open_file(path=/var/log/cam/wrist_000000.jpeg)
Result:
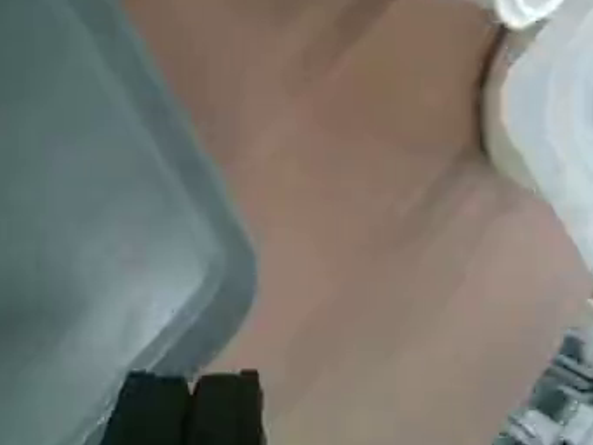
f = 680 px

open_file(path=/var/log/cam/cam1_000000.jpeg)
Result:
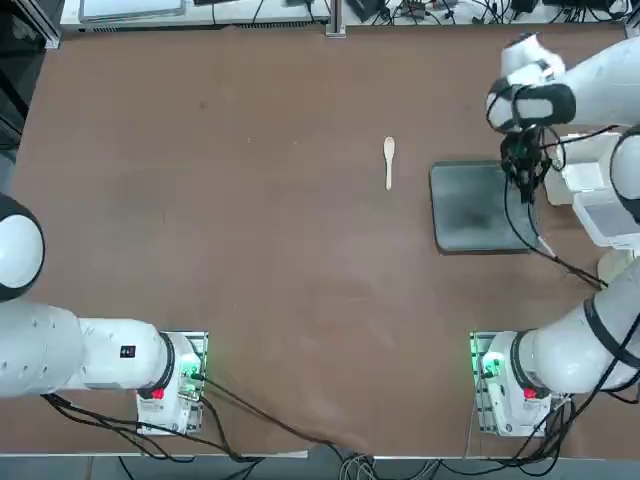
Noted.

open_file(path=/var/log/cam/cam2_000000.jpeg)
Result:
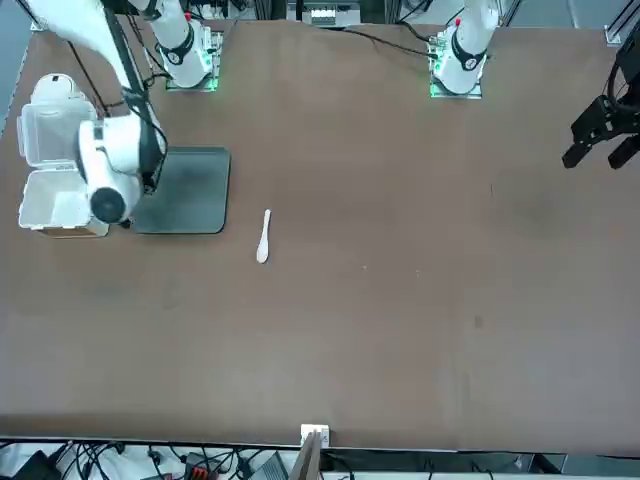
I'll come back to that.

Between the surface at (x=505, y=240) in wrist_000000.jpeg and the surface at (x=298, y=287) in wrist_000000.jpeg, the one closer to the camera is the surface at (x=298, y=287) in wrist_000000.jpeg.
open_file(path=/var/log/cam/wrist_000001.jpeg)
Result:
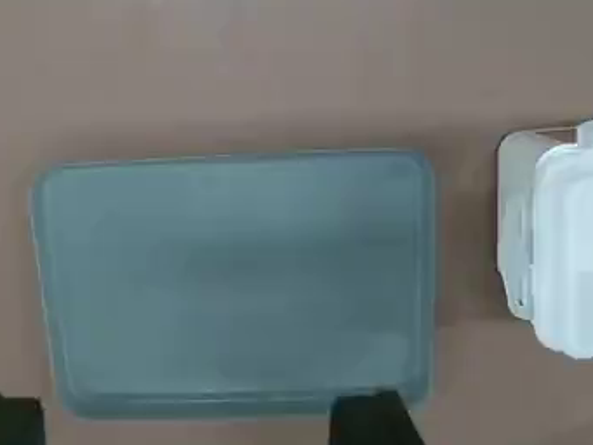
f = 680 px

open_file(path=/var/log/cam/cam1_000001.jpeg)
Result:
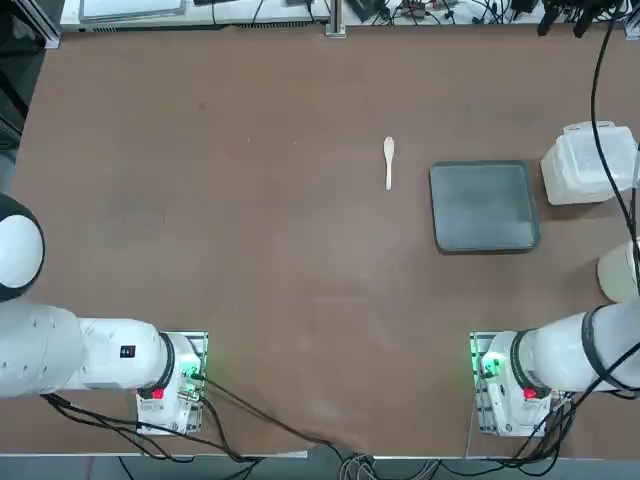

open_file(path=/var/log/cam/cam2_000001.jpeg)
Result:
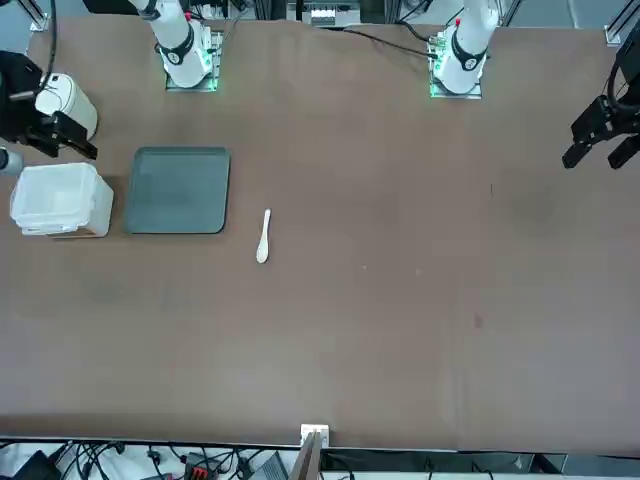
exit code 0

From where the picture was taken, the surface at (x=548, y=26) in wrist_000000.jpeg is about 0.204 m away.
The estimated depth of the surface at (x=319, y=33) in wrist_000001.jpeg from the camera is 0.553 m.
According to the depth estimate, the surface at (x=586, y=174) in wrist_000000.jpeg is 0.195 m from the camera.
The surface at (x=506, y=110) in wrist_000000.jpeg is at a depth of 0.216 m.
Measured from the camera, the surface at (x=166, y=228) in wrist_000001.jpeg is 0.586 m away.
